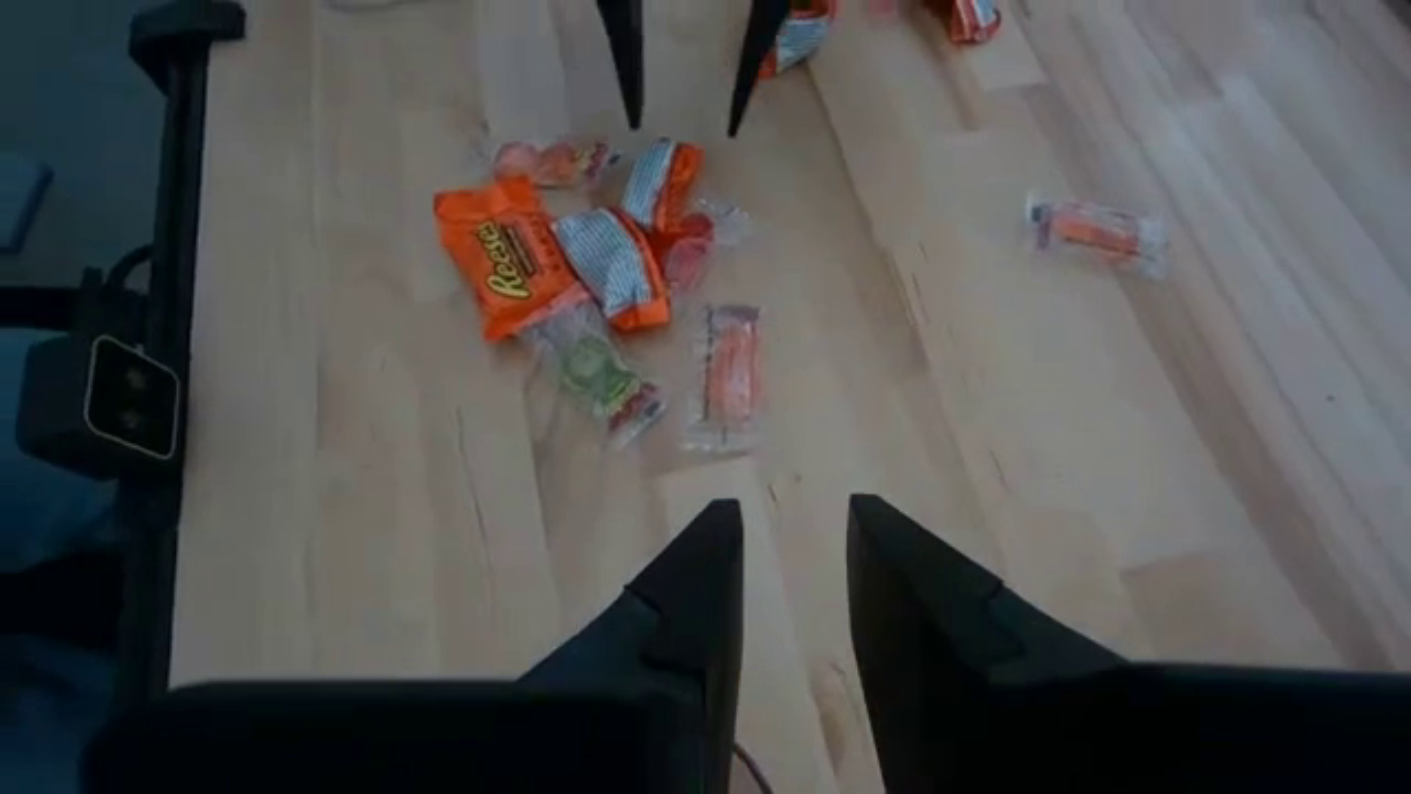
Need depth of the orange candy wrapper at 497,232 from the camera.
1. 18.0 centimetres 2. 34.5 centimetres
2. 34.5 centimetres

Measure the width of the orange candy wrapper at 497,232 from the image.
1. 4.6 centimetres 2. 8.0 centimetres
1. 4.6 centimetres

